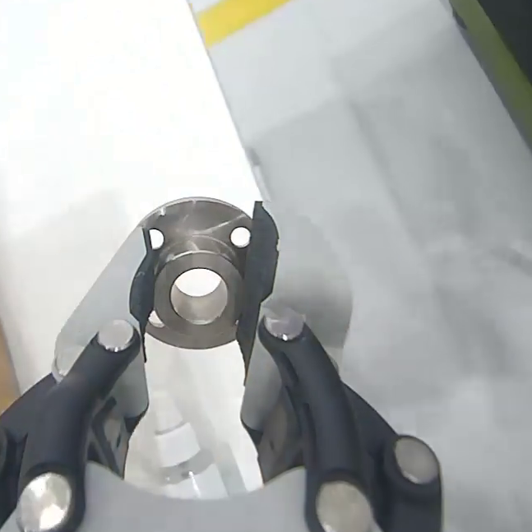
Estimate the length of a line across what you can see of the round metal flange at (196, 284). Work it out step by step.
Physical span ≈ 5.1 cm
Endpoints: (196, 198), (196, 348)
Span in the image = 348 - 198 = 150 px
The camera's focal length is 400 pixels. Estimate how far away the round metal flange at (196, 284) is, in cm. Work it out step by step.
Distance = focal length * physical span / span in the image = 400 * 5.1 / 150 = 13.6 cm
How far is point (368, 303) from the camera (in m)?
0.788
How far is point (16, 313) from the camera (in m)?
0.334
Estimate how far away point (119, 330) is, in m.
0.088
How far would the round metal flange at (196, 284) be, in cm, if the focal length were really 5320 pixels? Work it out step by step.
Distance = focal length * physical span / span in the image = 5320 * 5.1 / 150 = 180.9 cm
